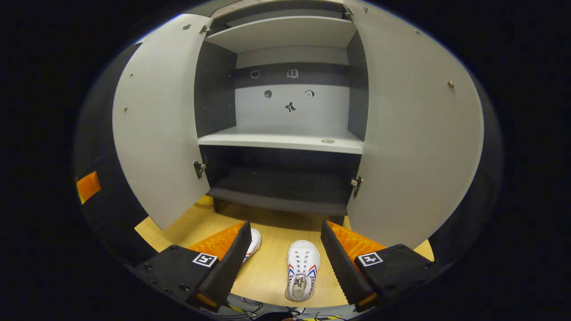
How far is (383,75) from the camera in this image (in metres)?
0.15

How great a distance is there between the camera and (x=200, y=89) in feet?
1.07

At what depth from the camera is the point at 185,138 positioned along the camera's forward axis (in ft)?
1.03

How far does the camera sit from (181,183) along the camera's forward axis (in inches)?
12.01

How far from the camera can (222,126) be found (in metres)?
0.50

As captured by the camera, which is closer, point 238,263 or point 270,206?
point 238,263

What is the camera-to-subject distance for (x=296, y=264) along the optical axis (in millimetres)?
255

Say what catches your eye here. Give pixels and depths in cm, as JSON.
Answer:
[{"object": "shoe", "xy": [303, 269], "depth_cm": 23.7}]

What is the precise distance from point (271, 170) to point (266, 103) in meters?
0.32

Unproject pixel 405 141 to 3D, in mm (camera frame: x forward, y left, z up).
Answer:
(135, -159, 34)

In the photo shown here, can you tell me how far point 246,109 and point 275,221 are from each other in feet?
1.75

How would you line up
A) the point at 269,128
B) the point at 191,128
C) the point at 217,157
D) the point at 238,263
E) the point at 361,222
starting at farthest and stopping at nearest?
the point at 269,128 > the point at 217,157 > the point at 191,128 > the point at 361,222 > the point at 238,263

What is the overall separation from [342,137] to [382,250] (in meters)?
0.35

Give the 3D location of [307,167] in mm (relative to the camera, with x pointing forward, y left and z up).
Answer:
(579, -90, -19)

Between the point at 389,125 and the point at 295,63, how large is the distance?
0.50m

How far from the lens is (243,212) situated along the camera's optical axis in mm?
474

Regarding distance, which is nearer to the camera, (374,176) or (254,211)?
(374,176)

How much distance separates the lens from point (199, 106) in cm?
34.8
